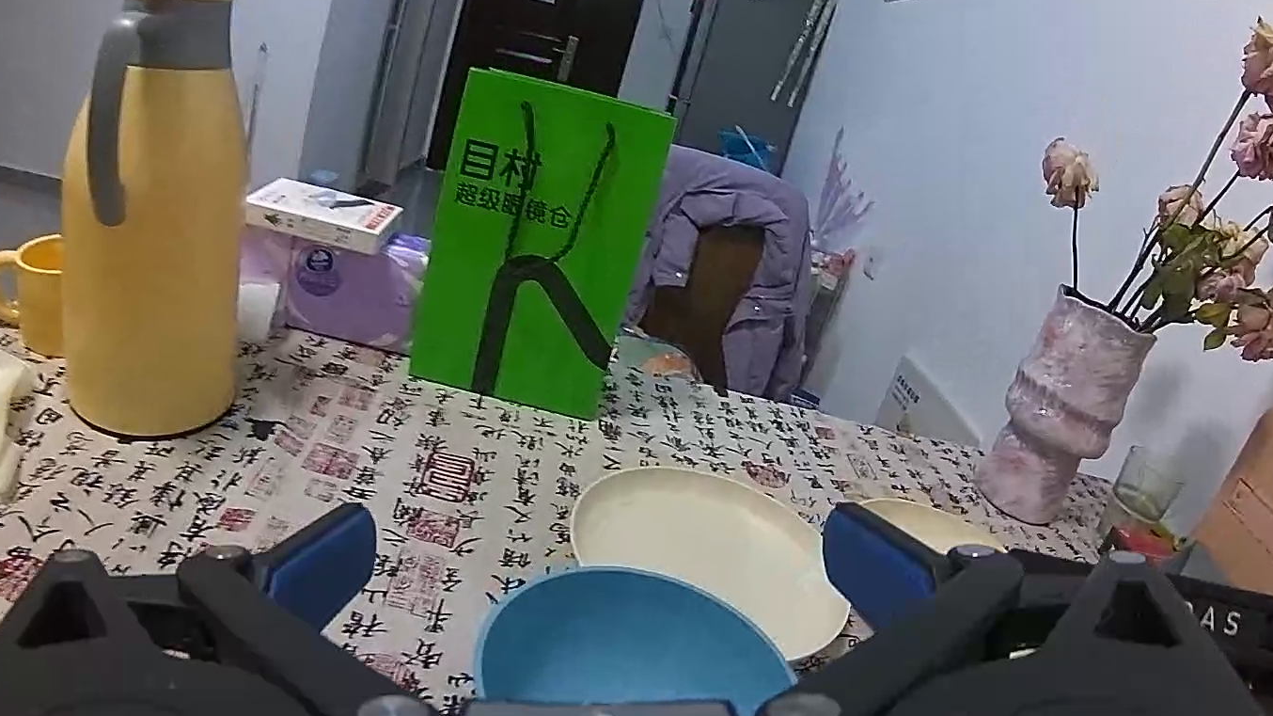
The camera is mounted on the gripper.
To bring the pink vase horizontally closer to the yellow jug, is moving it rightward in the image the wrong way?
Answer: yes
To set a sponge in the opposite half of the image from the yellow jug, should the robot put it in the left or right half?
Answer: right
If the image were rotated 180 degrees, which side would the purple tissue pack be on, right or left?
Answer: right
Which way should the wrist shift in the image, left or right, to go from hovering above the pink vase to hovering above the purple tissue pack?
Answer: left
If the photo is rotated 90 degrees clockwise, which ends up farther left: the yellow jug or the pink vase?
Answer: the pink vase
